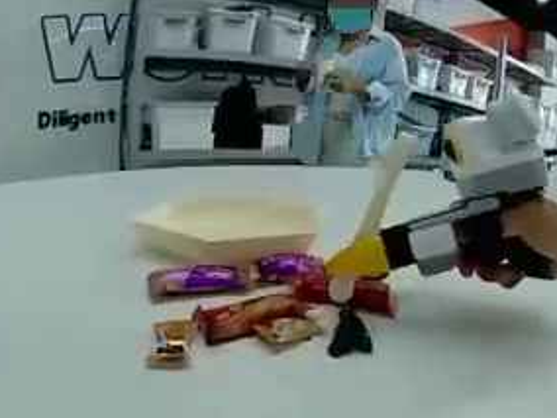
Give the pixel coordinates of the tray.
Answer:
(226, 228)

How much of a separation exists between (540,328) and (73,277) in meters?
0.420

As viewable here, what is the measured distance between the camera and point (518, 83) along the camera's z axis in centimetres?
414.2

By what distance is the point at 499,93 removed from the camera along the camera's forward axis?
11.345 ft

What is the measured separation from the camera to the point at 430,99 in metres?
3.359

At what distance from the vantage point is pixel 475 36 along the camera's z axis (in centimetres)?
391.5

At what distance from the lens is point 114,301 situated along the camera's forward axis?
0.311m

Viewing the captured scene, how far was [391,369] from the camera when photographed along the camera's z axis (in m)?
0.232

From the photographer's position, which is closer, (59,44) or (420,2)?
(59,44)

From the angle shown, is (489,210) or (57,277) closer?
(489,210)

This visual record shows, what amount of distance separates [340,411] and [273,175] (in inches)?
34.89

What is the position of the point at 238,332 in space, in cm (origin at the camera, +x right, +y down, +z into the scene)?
(-2.7, 7.9, 26.1)

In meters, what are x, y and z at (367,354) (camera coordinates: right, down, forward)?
(0.057, 0.093, 0.249)

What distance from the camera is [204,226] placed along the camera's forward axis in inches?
20.06

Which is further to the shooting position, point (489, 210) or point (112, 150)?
point (112, 150)

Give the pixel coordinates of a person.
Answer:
[346, 85]

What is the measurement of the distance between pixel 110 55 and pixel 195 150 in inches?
41.05

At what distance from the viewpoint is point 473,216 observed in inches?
10.26

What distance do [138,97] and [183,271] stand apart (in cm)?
208.9
